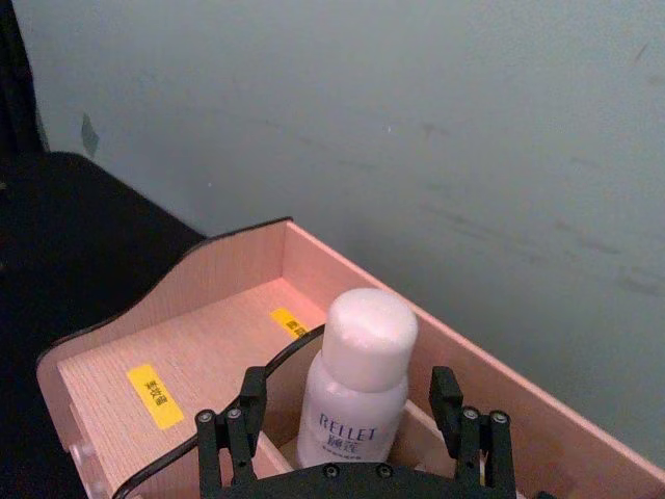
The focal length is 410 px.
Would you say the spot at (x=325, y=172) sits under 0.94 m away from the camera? Yes.
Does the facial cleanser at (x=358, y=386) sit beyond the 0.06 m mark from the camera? Yes.
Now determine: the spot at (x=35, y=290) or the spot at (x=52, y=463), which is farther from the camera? The spot at (x=35, y=290) is the farther one.
